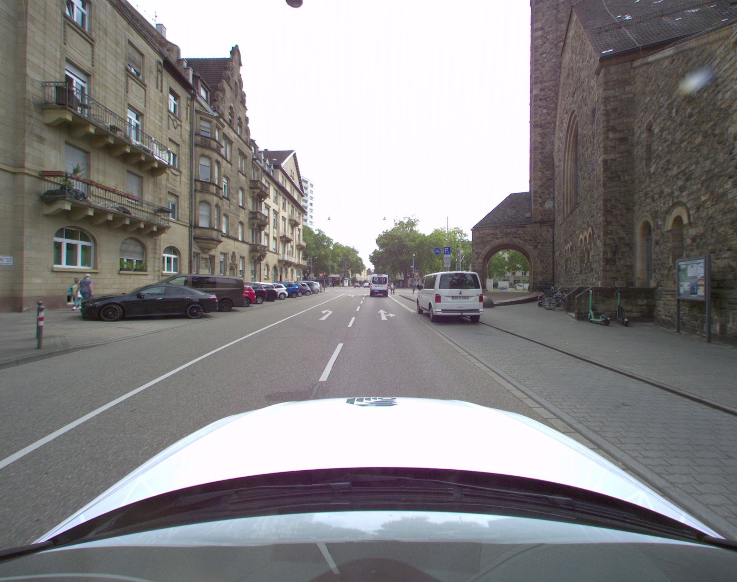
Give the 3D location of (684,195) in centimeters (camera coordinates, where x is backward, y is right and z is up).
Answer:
(-878, 907, 271)

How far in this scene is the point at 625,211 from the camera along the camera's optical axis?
12.5m

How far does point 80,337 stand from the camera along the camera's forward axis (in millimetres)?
8291

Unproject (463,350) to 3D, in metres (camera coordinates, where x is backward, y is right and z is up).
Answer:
(-6.91, 2.12, -1.30)

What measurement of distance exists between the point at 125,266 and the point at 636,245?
24.6 m

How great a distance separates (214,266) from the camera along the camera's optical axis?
2685cm

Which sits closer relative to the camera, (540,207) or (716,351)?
(716,351)

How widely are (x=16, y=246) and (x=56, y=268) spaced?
1.60 metres

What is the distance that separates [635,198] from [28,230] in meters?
24.1

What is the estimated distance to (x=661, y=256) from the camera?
10.2 m

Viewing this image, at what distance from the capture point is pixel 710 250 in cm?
763

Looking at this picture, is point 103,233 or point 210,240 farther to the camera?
point 210,240

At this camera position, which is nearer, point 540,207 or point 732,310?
point 732,310

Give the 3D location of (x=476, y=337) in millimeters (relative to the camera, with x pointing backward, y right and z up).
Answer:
(-8504, 2948, -1254)

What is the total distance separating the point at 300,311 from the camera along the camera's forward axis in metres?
16.9

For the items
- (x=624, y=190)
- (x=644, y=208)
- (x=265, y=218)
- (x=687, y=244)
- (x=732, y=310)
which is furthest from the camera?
(x=265, y=218)

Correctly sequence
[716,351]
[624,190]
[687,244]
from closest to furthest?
[716,351] → [687,244] → [624,190]

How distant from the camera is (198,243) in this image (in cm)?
2390

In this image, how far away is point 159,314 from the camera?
40.2 ft

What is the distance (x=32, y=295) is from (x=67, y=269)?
5.63 ft

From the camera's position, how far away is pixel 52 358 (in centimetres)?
665

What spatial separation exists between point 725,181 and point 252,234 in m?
36.2

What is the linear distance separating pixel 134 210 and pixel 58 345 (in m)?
12.7
